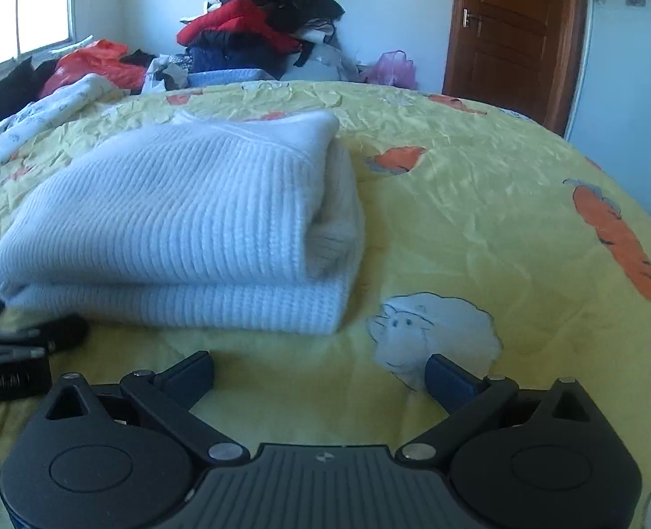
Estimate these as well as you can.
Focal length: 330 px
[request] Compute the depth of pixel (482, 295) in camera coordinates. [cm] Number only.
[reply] 17.8
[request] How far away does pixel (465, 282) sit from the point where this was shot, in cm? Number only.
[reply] 18.7
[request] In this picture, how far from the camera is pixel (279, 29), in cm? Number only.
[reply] 147.7
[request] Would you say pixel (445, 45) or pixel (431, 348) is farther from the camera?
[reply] pixel (445, 45)
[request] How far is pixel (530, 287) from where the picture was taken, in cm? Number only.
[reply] 18.4
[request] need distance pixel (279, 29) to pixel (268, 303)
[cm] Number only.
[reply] 189.7
